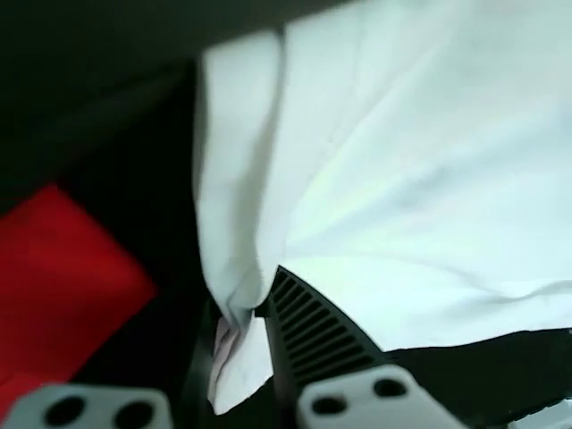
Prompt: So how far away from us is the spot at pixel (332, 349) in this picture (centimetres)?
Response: 9.9 centimetres.

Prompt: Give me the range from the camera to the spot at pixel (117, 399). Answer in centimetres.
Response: 7.8 centimetres.

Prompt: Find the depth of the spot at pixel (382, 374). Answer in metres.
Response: 0.087 metres.

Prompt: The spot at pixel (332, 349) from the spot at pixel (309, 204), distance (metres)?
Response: 0.062 metres.

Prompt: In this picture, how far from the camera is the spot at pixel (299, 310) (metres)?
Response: 0.114 metres.

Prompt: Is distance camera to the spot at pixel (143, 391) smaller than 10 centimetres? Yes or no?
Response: Yes.

